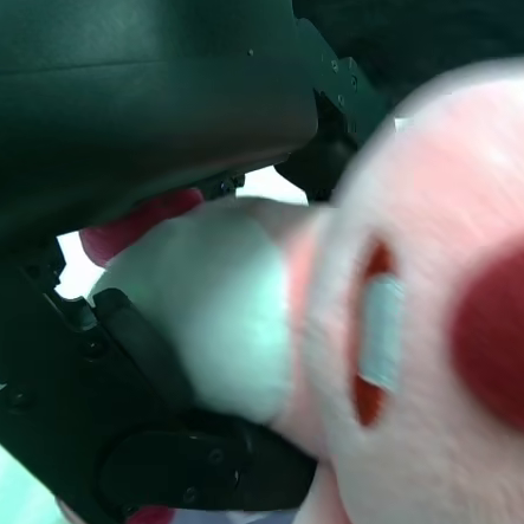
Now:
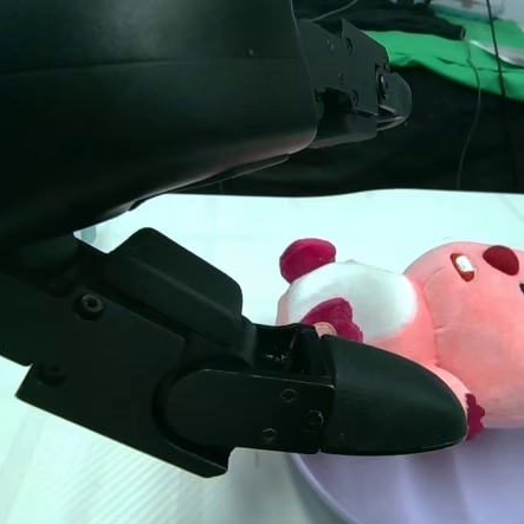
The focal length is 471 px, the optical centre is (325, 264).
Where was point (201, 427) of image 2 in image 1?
on the gripper
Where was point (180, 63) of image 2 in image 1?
on the gripper
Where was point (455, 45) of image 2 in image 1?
out of view
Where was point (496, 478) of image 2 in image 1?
out of view
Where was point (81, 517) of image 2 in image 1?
out of view
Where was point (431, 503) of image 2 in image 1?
out of view
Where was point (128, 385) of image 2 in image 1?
on the gripper
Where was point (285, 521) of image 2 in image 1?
out of view
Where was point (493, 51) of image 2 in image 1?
out of view
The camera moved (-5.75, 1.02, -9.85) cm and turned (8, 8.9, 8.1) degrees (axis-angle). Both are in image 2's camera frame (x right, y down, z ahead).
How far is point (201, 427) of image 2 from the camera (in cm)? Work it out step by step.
Match in image 1: it moves with the camera, so can't triangulate
Depth ≈ 9.8 cm
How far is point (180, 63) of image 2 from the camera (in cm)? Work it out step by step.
Match in image 1: it moves with the camera, so can't triangulate
Depth ≈ 6.3 cm
